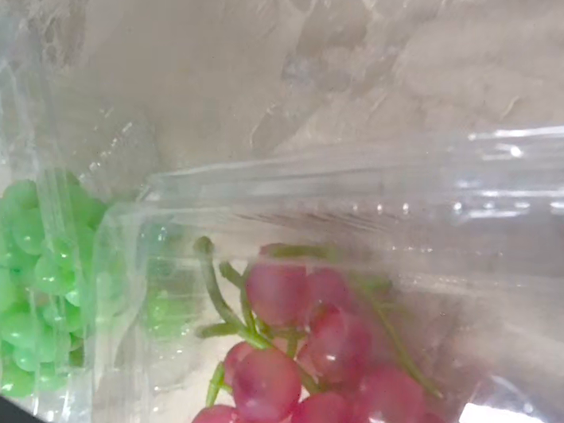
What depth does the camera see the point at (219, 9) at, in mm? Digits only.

230

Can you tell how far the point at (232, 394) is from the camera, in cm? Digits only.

15.5

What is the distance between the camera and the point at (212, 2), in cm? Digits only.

23.3

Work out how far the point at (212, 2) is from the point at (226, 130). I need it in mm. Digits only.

51

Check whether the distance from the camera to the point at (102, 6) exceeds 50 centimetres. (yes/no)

No.

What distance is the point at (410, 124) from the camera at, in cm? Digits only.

16.6

